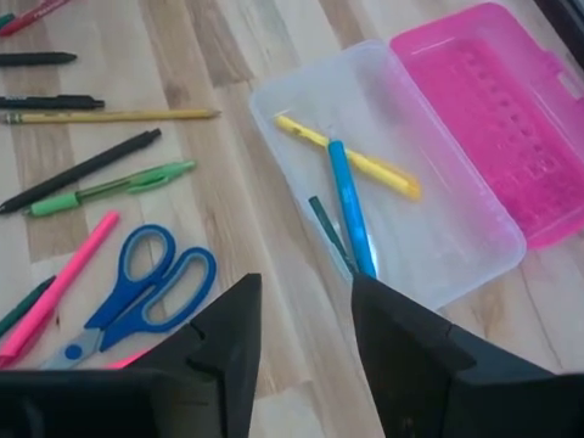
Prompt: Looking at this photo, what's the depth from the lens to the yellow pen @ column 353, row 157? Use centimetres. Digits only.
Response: 34

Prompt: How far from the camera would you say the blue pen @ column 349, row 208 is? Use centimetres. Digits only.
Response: 32

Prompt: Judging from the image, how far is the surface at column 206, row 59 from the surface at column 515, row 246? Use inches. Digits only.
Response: 12

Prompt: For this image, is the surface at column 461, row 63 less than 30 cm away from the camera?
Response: no

